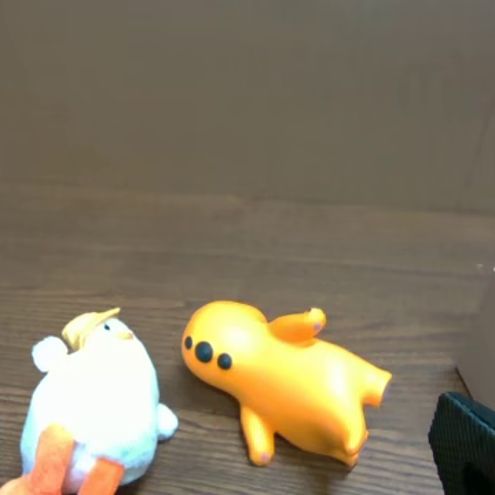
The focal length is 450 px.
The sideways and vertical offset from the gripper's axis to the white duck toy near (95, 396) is 6.4 cm left and 10.0 cm down.
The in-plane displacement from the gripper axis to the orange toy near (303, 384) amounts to 5.0 cm right and 11.3 cm down.
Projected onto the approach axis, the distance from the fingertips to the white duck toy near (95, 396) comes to 10.5 cm.
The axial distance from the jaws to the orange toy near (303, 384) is 12.8 cm.
